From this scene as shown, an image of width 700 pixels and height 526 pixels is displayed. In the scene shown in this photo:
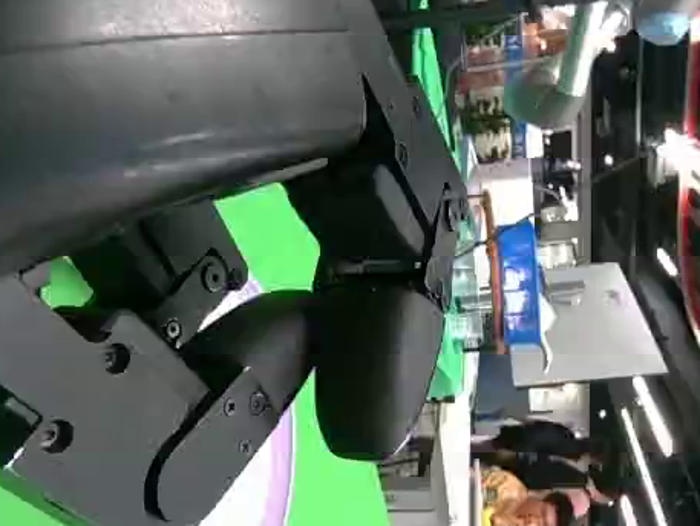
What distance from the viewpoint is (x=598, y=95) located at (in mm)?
6144

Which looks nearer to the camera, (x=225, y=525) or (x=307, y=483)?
(x=225, y=525)

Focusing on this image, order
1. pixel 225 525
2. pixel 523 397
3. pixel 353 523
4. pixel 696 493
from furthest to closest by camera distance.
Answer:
pixel 696 493 → pixel 523 397 → pixel 353 523 → pixel 225 525

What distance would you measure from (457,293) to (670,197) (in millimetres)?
5710

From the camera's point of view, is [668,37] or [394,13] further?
[668,37]

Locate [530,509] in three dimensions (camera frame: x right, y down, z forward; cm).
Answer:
(81.3, 111.4, 260.5)

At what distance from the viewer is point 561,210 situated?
628.6 centimetres

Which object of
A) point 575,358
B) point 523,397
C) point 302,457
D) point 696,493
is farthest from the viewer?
point 696,493

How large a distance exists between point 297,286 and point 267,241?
0.078 metres

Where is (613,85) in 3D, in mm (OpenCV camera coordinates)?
(2630, -1780, 6027)

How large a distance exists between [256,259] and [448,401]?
76.4 centimetres

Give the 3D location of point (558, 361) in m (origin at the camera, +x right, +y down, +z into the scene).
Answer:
(0.504, 0.238, 1.428)

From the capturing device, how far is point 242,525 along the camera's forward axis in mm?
367

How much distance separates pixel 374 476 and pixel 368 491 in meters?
0.039

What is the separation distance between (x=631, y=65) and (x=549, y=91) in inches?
199.92

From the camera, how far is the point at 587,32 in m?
1.438

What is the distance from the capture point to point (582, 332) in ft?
4.928

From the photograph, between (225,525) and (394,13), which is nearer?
(225,525)

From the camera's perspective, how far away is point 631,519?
5260mm

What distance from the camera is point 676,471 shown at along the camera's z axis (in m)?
5.200

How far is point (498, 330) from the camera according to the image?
1.173m

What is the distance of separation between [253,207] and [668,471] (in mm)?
5934

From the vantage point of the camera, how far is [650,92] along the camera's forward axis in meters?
5.835
